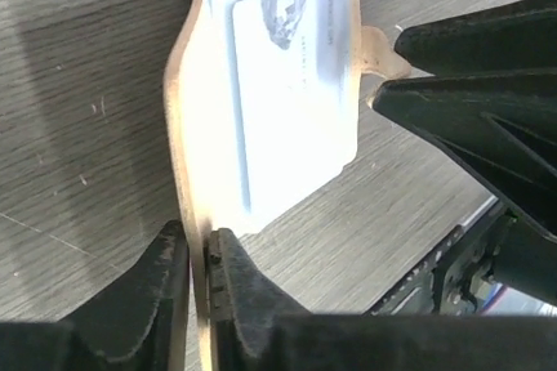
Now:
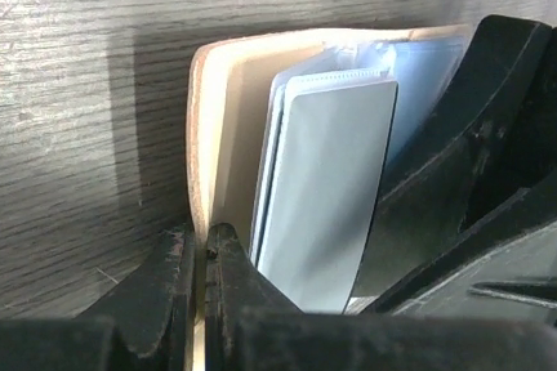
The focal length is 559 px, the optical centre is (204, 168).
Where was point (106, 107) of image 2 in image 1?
out of view
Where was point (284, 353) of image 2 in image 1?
on the gripper
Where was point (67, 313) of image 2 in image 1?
out of view
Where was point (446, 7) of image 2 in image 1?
out of view
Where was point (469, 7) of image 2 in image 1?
out of view
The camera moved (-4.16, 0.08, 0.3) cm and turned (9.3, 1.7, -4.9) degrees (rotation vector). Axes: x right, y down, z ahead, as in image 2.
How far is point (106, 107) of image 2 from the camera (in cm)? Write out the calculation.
Same point in image 1: out of view, so can't triangulate
Depth by eye ~ 12.4 cm
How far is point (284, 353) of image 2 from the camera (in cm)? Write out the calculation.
Same point in image 1: it moves with the camera, so can't triangulate
Depth by eye ~ 3.3 cm
